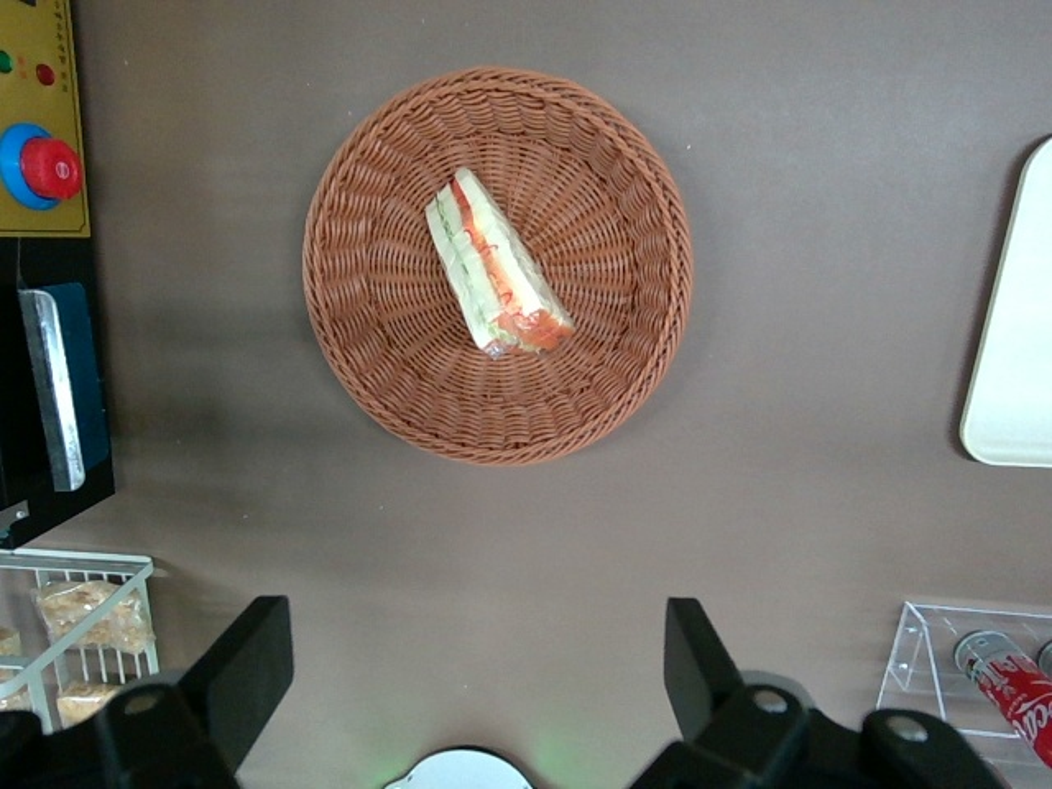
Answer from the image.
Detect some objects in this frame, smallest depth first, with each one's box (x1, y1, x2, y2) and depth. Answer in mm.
- wrapped sandwich: [426, 168, 574, 357], 414 mm
- brown wicker basket: [304, 67, 692, 465], 496 mm
- white tray: [962, 140, 1052, 467], 528 mm
- red soda can: [955, 631, 1052, 768], 555 mm
- clear plastic bin: [876, 602, 1052, 789], 610 mm
- wrapped bread: [35, 580, 155, 654], 624 mm
- wrapped bread: [56, 682, 122, 728], 650 mm
- white wire basket: [0, 549, 159, 733], 657 mm

